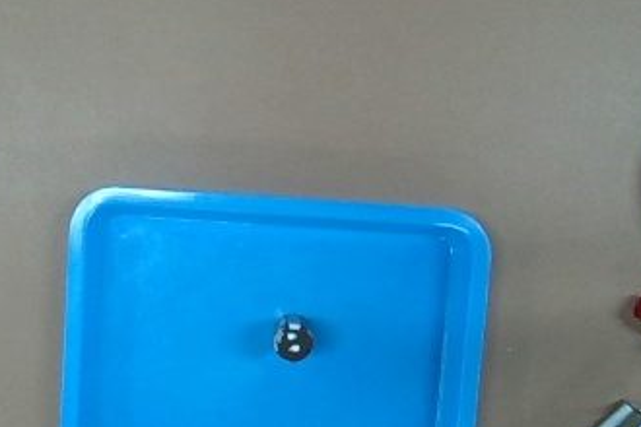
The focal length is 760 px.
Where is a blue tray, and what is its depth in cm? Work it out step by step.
Position in the image: (187, 420)
Endpoints: (66, 346), (479, 373)
Size in the image = √((479 - 66)² + (373 - 346)²) = 414 px
True size ≈ 33.2 cm
Distance = focal length × true size / size in the image = 760 × 33.2 / 414 = 60.9 cm
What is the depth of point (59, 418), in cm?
63.6
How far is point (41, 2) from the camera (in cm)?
61.3
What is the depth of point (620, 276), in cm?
62.5
